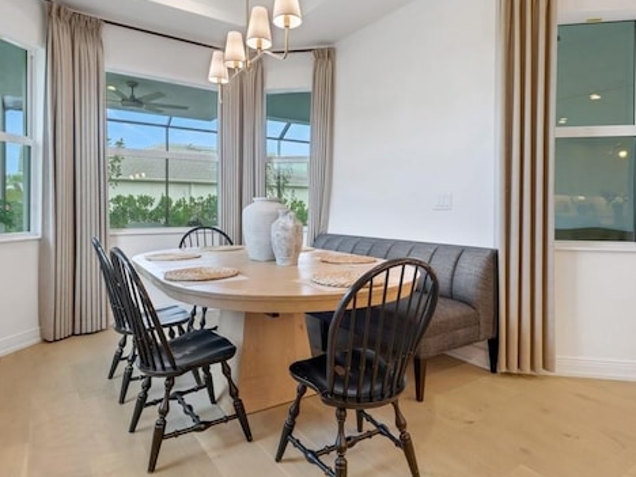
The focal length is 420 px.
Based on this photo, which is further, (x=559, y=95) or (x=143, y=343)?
(x=559, y=95)

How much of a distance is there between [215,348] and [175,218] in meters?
2.66

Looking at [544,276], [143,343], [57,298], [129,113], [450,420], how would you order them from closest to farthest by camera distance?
[143,343] < [450,420] < [544,276] < [57,298] < [129,113]

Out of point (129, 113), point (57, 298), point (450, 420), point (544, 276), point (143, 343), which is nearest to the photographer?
point (143, 343)

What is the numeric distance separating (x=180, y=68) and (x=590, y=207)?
12.3 feet

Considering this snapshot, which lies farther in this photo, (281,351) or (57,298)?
(57,298)

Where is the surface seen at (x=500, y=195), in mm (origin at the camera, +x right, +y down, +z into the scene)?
(1223, -292, 2827)

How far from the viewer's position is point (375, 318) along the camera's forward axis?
8.61 ft

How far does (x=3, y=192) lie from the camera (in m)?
3.21

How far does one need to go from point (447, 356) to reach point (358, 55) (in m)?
2.85

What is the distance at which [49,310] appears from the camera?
3380 millimetres

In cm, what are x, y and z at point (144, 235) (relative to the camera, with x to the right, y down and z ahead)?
(-166, -3, 407)

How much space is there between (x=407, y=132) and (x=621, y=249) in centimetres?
176

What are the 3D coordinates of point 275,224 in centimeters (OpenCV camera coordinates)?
(-24, -8, 236)

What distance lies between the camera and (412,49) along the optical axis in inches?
138

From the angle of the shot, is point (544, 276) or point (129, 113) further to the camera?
point (129, 113)

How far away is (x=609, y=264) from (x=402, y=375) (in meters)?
1.99

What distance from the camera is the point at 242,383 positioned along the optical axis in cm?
228

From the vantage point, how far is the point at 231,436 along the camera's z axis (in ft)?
6.67

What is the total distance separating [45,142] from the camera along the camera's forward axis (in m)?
3.34

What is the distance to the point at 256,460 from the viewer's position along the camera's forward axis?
1.86 m

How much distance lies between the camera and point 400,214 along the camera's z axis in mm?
3634

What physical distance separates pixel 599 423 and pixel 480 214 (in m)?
1.44
